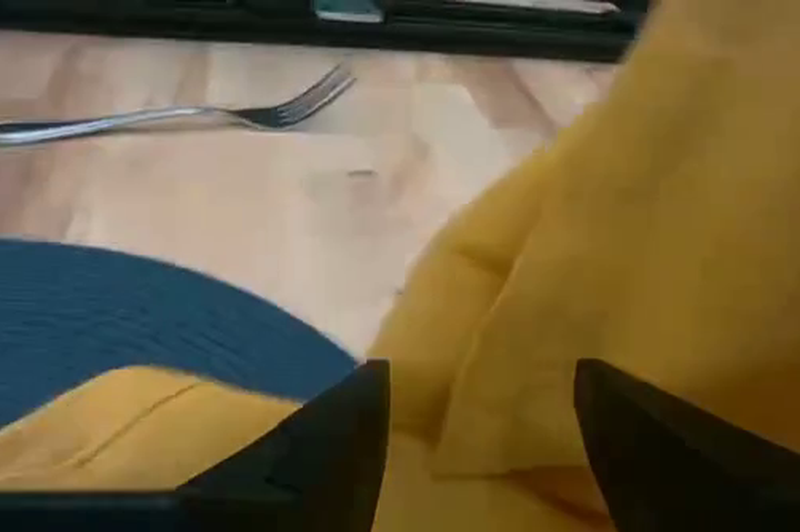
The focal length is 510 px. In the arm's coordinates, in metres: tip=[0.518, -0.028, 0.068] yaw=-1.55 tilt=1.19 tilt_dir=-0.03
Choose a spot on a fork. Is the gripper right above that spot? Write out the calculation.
Fork: at (3, 134)
Going straight down, the gripper lands at: (450, 476)
Error right in the image ≈ -0.227 m
Error up in the image ≈ 0.178 m
Image right, in the arm's axes = (cos(yaw), sin(yaw)) = (cos(-1.55), sin(-1.55)) = (0.021, -1.000)
Image up, in the arm's axes = (-sin(yaw), cos(yaw)) = (1.000, 0.021)
Move = error right × image right + error up × image up = -0.227 × (0.021, -1.000) + 0.178 × (1.000, 0.021) = (0.173, 0.231) m
Goal = tip + move = (0.518, -0.028) + (0.173, 0.231) = (0.691, 0.203) m
Length of the move = √(0.173² + 0.231²) = 0.289 m
Lined up (within 0.02 m)? 0.289 ≥ 0.02, so no
